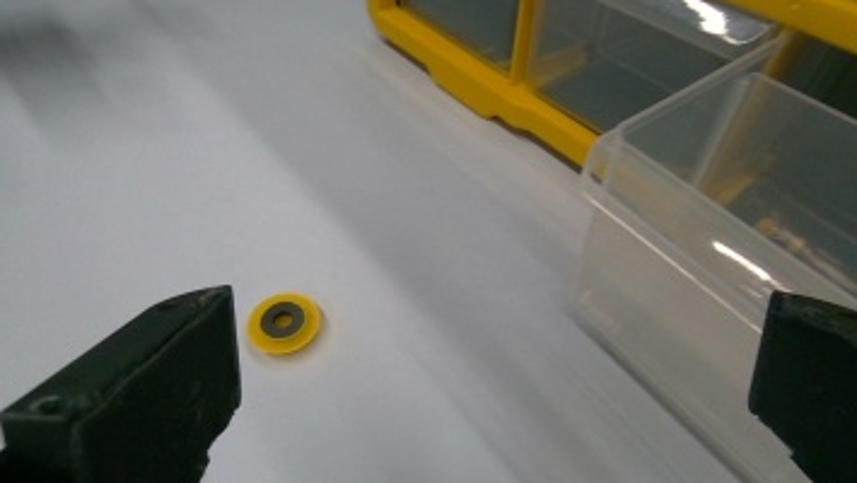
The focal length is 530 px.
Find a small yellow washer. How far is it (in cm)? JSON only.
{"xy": [283, 327], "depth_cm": 21.7}
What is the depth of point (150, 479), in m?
0.065
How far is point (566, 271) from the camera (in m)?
0.243
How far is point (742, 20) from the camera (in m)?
0.184
